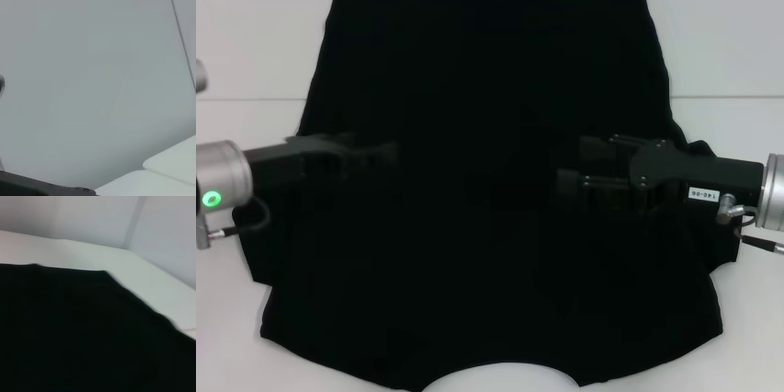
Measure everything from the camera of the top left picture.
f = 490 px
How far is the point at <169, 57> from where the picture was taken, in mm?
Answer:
~920 millimetres
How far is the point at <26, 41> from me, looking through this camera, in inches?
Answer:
~31.9 inches
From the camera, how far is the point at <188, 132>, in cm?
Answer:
~95.5 centimetres
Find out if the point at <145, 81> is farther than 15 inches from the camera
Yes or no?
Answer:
yes
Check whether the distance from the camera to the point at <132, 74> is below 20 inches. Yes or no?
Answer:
no
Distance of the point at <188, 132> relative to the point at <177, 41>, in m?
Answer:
~0.177 metres
